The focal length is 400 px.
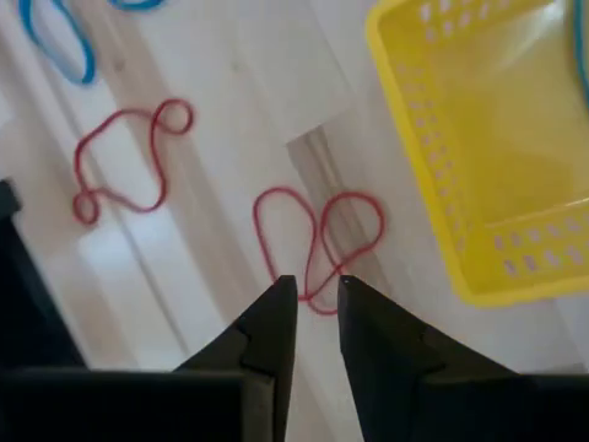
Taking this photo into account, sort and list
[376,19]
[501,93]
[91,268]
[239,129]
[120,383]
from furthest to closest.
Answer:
[91,268]
[239,129]
[501,93]
[376,19]
[120,383]

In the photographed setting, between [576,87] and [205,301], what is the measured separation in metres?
0.22

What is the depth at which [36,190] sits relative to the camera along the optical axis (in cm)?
28.7

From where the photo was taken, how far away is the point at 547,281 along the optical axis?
0.450ft

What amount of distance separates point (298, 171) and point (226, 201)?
0.162ft

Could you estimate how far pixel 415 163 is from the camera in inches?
5.57

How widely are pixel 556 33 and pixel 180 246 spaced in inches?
8.71

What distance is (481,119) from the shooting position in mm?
181

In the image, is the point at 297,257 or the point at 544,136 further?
the point at 297,257

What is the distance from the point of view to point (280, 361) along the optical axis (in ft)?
0.21

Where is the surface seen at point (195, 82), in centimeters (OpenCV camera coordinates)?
(-5.7, -7.9, 22.6)

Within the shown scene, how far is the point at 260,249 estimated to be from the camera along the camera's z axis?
0.23 metres

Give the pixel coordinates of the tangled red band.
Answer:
[318,243]

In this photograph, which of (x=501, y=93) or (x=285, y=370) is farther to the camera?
(x=501, y=93)

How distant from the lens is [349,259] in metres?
0.22

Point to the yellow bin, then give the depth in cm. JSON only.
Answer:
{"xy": [475, 184], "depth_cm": 18.7}

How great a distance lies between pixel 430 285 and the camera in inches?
8.13

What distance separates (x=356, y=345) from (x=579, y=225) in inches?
5.33

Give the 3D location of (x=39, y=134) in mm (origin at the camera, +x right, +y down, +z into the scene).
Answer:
(-181, -62, 274)
